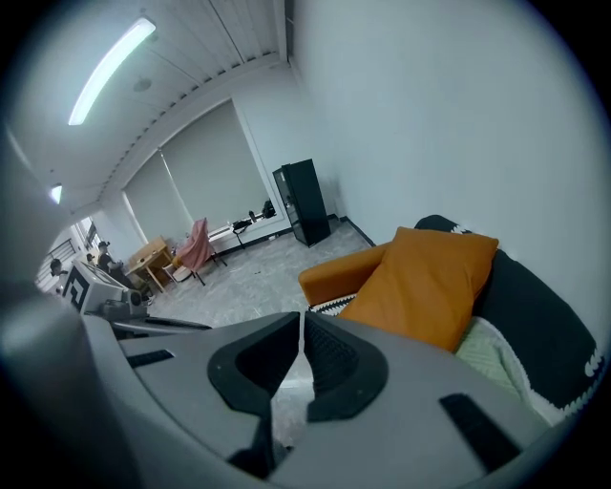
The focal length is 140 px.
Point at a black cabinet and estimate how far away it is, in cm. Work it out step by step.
Position in the image: (303, 200)
Opposite edges: (291, 164), (314, 243)
Apparent size = sqrt((314 - 291)^2 + (243 - 164)^2) = 82 px
Physical size ≈ 102.4 cm
Distance from the camera = focal length * physical size / apparent size = 140 * 102.4 / 82 = 174.8 cm
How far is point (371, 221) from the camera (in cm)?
131.3
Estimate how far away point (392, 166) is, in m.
0.72
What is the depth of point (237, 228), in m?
2.50
